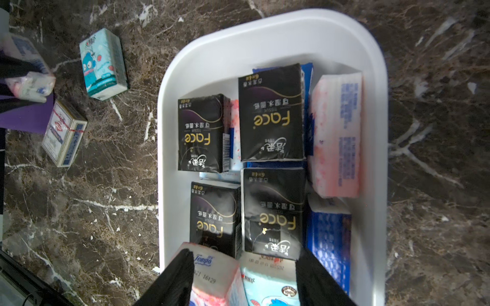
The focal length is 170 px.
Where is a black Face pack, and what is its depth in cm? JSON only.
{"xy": [271, 90], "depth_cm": 12.3}
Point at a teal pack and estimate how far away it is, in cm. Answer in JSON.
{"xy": [101, 51], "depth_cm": 23.0}
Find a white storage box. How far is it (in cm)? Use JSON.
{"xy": [320, 36], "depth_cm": 11.3}
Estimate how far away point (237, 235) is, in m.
0.147
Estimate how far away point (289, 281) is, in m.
0.125
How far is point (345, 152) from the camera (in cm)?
11.2
